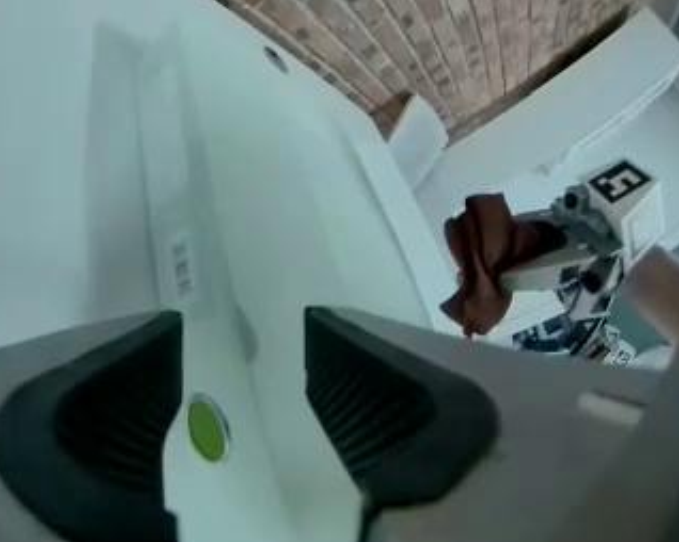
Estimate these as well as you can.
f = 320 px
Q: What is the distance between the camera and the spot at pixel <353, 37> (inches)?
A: 22.3 in, roughly.
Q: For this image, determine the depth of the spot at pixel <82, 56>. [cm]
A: Roughly 13.6 cm.
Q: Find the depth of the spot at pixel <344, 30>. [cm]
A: Looks like 53.8 cm.
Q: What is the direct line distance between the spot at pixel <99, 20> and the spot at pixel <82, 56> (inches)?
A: It's about 2.3 in.
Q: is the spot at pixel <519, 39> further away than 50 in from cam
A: no
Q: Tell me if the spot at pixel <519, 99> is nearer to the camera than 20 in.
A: no
